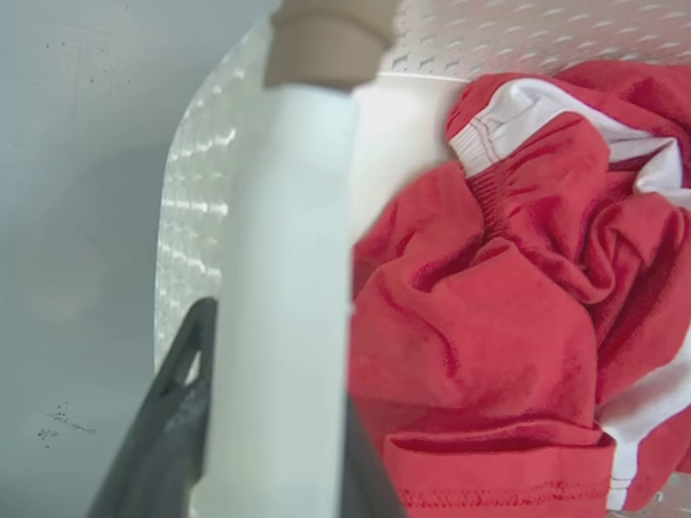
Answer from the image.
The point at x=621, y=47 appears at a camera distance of 0.201 m.
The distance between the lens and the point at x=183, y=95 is 0.187 m.
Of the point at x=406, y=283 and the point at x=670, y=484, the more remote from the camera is the point at x=670, y=484.
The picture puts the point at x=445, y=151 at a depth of 0.218 m.
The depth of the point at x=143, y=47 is 0.178 m.
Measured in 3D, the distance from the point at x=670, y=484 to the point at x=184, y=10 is 0.272 m.
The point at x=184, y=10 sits 0.183 m from the camera.
